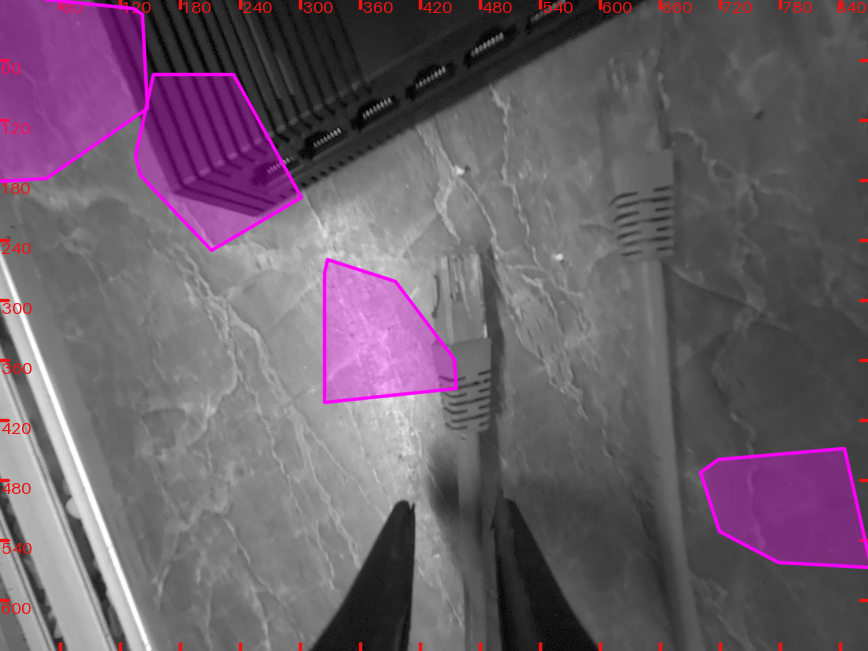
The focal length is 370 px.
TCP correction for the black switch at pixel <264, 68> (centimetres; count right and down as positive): -3.9, -9.6
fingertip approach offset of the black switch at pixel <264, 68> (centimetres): 3.0
